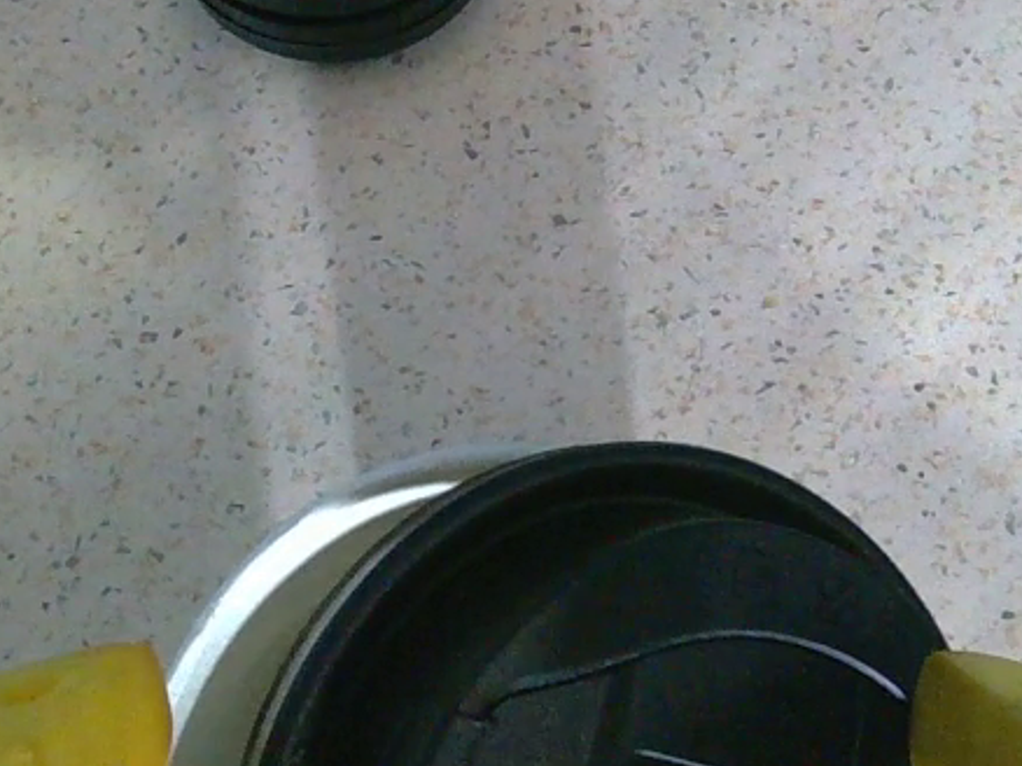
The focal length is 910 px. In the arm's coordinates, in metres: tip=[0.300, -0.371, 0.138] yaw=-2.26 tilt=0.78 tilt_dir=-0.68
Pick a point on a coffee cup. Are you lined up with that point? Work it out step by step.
Coffee cup: pixel (593, 704)
Spot straight below the gripper: (534, 699)
Error right in the image ≈ 0.006 m
Error up in the image ≈ -0.001 m
Image right, in the arm's axes = (cos(yaw), sin(yaw)) = (cos(-2.26), sin(-2.26)) = (-0.636, -0.772)
Image up, in the arm's axes = (-sin(yaw), cos(yaw)) = (0.772, -0.636)
Move = error right × image right + error up × image up = 0.006 × (-0.636, -0.772) + (-0.001) × (0.772, -0.636) = (-0.005, -0.004) m
New position = tip + move = (0.300, -0.371) + (-0.005, -0.004) = (0.295, -0.375) m
Distance to move = √((-0.005)² + (-0.004)²) = 0.006 m
Lined up (within 0.02 m)? 0.006 < 0.02, so yes
